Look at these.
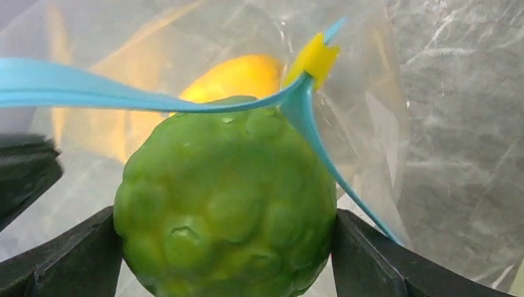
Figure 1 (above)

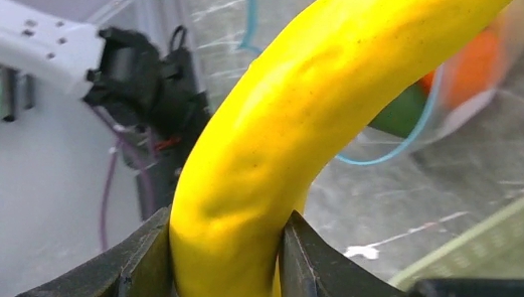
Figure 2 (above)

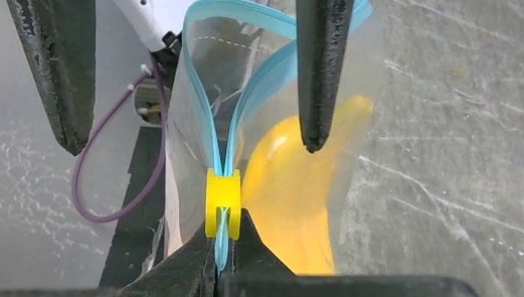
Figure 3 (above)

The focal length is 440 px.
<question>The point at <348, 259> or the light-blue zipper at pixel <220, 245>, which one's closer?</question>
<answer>light-blue zipper at pixel <220, 245></answer>
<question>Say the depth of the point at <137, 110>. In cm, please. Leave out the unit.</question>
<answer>56.4</answer>
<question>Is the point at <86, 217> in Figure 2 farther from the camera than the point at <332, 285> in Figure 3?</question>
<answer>Yes.</answer>
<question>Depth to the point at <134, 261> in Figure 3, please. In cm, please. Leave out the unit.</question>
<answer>48.7</answer>
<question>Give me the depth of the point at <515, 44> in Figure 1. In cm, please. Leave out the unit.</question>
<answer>25.5</answer>
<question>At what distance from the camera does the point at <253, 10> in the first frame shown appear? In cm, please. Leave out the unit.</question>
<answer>36.4</answer>
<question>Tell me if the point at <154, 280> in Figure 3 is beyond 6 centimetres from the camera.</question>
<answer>Yes.</answer>
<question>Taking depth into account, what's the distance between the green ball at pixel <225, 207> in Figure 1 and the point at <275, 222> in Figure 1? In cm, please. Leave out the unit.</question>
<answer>1.4</answer>
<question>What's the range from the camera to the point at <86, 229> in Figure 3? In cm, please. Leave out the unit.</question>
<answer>51.0</answer>
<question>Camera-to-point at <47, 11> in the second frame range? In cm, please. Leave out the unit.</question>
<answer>72.6</answer>
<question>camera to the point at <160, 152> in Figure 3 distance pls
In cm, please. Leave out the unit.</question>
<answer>53.6</answer>
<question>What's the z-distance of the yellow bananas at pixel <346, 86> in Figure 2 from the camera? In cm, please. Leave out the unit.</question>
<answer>10.5</answer>
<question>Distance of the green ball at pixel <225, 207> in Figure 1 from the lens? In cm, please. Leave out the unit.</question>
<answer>11.0</answer>
